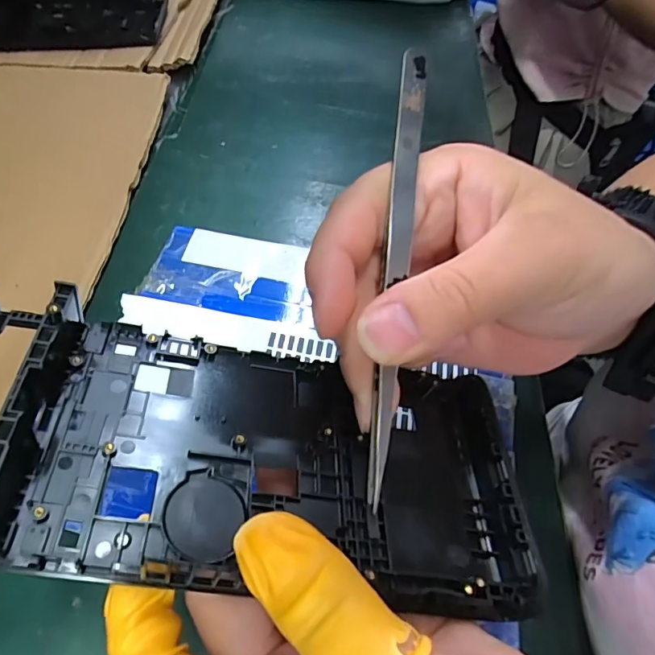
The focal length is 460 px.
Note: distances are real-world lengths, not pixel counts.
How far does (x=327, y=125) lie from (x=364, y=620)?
0.375 m

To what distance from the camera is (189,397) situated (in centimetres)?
14.0

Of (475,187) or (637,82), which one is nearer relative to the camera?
(475,187)

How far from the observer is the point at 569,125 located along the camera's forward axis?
681mm

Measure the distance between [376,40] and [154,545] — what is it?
1.760ft

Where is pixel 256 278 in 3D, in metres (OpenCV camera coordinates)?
(-0.046, -0.029, 0.279)

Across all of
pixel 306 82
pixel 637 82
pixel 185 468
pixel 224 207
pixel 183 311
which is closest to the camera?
pixel 185 468

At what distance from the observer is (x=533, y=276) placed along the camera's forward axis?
0.417ft

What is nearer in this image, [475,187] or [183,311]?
[475,187]

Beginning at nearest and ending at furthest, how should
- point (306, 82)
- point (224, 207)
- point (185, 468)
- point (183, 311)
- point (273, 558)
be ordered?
point (273, 558) → point (185, 468) → point (183, 311) → point (224, 207) → point (306, 82)

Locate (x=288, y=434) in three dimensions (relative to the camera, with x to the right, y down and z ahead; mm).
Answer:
(-14, 34, 143)

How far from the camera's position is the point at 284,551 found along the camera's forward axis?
98 mm

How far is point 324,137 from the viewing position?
1.252ft

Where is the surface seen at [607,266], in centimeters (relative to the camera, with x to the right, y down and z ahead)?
(7.0, -1.5, 13.5)

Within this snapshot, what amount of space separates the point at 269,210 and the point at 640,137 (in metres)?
0.690

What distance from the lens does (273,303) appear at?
0.878 ft

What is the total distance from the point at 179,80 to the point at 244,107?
0.066m

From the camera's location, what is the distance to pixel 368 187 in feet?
0.459

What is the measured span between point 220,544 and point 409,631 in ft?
0.161

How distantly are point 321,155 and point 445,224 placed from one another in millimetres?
246

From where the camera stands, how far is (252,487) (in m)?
0.129

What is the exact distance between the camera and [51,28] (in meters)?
0.408

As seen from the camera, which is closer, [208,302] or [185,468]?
[185,468]
